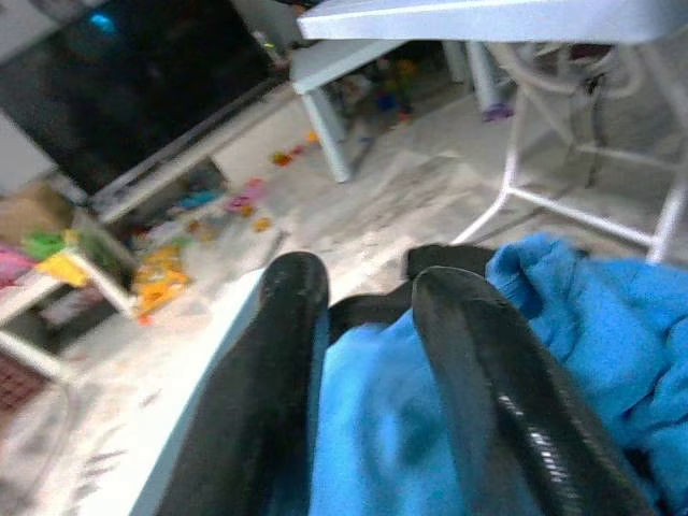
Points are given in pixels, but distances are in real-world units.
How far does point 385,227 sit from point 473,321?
131.8 cm

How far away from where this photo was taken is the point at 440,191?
1397 mm

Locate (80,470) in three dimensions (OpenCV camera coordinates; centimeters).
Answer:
(-71.6, 56.4, 114.9)

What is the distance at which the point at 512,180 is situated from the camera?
107.3 cm

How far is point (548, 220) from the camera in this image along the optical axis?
1.110m

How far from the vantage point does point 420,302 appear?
10.0 centimetres

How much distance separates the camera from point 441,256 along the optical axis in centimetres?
38.2

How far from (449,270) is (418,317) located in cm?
1.4

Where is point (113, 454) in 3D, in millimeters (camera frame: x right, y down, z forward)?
(-624, 519, 1143)

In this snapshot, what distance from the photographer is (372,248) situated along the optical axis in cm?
133.0

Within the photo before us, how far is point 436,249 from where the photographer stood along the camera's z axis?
395 millimetres

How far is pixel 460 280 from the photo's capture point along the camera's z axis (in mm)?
89

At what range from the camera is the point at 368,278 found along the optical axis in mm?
1240

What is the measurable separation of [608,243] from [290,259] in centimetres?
107.5

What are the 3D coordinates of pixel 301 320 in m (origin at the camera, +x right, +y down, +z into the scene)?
(-0.008, 0.010, 0.071)
